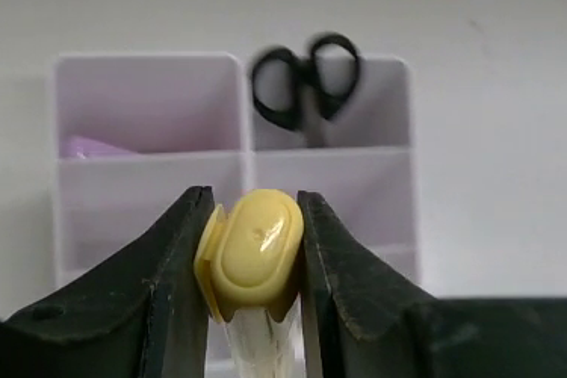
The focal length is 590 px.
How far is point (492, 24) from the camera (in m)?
0.562
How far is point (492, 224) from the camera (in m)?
0.453
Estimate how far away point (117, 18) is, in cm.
47.1
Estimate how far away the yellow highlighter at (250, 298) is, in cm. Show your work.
True size ≈ 1.7 cm
Edges: (204, 296), (293, 301)
Size in pixels = sqrt((293 - 204)^2 + (301 - 296)^2) = 89 px
Depth = focal length * true size / size in pixels = 590 * 1.7 / 89 = 11.3 cm
